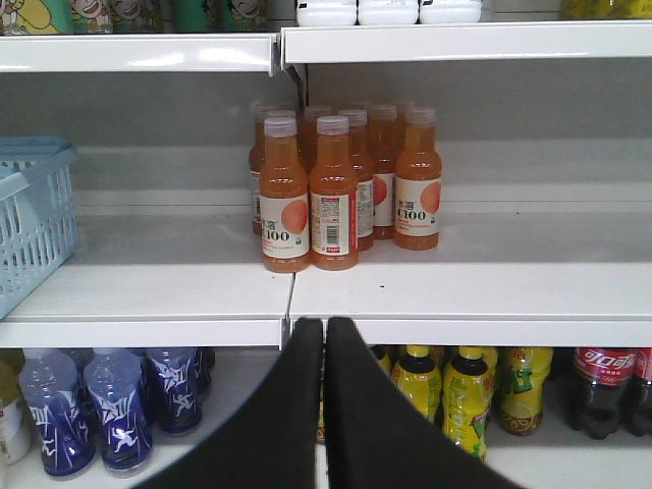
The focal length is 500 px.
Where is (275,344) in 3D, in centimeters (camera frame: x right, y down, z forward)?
(-5.5, 13.0, 56.8)

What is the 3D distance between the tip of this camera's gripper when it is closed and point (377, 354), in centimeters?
59.9

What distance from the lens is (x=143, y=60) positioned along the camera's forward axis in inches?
17.90

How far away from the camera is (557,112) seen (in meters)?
0.81

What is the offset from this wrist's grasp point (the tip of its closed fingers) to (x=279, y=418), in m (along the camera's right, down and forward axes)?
(-0.007, -0.002, -0.045)

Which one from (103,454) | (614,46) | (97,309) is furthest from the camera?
(103,454)

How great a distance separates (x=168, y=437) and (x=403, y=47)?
0.68 metres

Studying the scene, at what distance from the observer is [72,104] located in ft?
2.72

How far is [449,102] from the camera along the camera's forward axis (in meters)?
0.82

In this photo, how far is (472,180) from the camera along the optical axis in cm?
85.7

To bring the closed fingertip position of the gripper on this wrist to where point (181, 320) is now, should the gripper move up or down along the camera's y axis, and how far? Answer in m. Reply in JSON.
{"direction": "down", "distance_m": 0.072}

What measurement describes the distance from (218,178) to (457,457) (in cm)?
83.3

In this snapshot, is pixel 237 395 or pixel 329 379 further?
pixel 237 395

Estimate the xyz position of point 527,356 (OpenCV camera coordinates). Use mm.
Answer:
(293, 183, 731)

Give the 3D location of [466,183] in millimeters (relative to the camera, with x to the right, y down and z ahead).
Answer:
(242, -78, 861)

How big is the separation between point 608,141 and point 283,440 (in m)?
0.91

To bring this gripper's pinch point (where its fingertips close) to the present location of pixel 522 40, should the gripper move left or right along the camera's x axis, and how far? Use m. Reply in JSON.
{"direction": "right", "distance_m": 0.172}

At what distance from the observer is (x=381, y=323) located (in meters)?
0.56

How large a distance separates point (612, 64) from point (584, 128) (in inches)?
4.06

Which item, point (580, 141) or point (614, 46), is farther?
point (580, 141)

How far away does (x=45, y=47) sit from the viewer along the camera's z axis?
17.75 inches

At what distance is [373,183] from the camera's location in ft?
2.33

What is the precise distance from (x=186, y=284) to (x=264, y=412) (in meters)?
0.59

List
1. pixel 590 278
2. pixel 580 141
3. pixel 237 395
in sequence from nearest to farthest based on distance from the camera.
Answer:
pixel 590 278
pixel 580 141
pixel 237 395

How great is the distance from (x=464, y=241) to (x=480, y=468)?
0.71 metres

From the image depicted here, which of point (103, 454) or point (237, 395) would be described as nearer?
point (103, 454)

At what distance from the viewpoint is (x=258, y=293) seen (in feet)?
2.01
